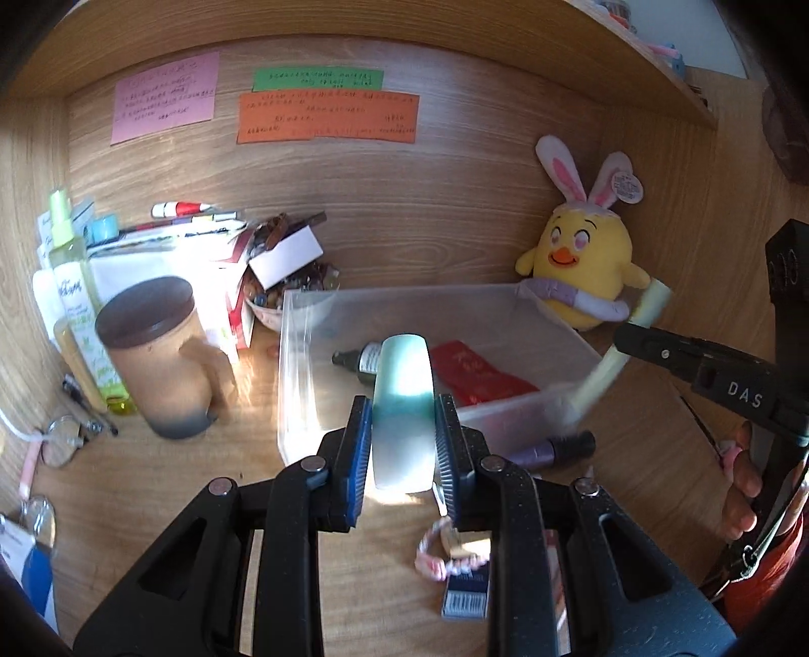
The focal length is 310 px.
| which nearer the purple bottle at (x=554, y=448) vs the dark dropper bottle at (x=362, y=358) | The purple bottle. |
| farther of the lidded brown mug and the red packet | The red packet. |
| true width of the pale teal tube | 2 cm. |
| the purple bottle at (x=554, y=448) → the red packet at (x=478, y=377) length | 10 cm. |
